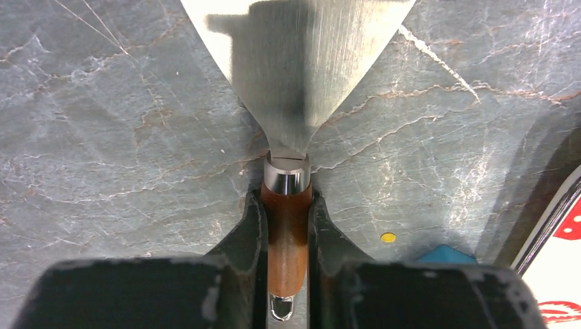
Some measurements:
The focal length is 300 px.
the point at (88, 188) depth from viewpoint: 147 millimeters
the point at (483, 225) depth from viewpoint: 162 millimeters
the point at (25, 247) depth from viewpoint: 186 millimeters
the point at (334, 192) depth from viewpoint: 146 millimeters
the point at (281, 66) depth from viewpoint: 99 millimeters
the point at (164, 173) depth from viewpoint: 139 millimeters
